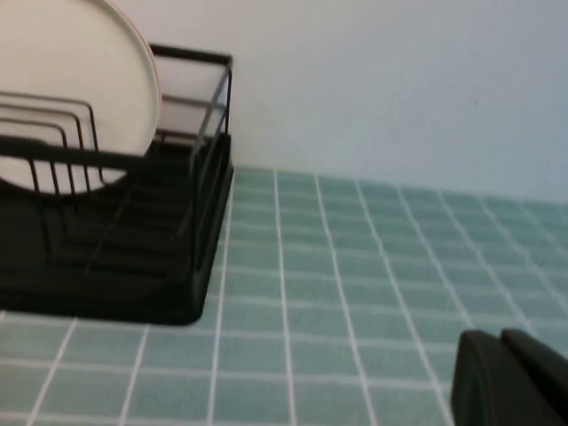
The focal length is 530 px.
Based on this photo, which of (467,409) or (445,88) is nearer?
(467,409)

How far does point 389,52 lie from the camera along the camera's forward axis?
47.6 cm

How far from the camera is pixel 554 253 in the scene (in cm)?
46.9

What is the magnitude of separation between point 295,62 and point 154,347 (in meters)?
0.286

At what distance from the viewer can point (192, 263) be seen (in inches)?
13.04

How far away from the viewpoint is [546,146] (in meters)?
0.525

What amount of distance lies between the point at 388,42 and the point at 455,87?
0.078 metres

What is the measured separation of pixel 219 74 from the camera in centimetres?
49.0

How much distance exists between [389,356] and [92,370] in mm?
173

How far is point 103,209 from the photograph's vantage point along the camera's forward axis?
414 mm

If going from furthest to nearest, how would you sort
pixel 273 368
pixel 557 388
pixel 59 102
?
pixel 59 102 > pixel 273 368 > pixel 557 388

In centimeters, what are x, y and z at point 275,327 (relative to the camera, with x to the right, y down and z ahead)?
(-0.1, 6.9, 34.0)

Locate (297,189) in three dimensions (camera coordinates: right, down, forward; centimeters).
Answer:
(2.0, -2.8, 50.5)

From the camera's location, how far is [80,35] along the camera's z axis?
39.6 centimetres

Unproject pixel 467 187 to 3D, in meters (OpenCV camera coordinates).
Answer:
(0.193, -0.032, 0.548)

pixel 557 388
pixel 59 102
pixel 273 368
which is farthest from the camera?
pixel 59 102

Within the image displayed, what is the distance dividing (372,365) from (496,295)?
136mm

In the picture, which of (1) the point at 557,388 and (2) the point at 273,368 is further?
(2) the point at 273,368

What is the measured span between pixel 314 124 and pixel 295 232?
126 mm

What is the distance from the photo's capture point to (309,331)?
341 mm

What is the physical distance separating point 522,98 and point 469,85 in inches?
2.09

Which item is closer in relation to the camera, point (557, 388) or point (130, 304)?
point (557, 388)

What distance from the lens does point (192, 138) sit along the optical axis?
1.676ft
